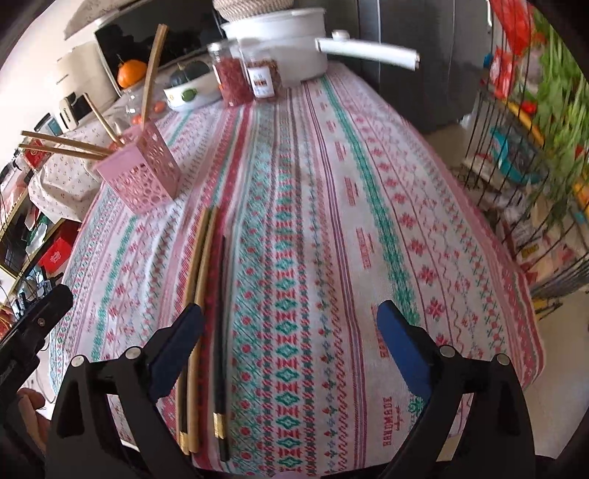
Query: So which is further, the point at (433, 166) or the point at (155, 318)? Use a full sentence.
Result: Of the two, the point at (433, 166) and the point at (155, 318), the farther is the point at (433, 166).
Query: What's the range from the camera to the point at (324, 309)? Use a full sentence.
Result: From the lens, the point at (324, 309) is about 6.3 inches away.
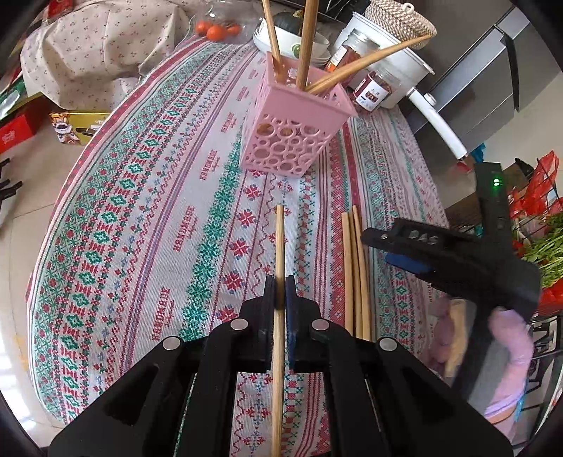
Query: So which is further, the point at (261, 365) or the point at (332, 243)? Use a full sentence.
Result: Of the two, the point at (261, 365) and the point at (332, 243), the farther is the point at (332, 243).
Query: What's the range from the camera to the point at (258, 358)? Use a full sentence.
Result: From the lens, the point at (258, 358) is about 2.5 inches away.
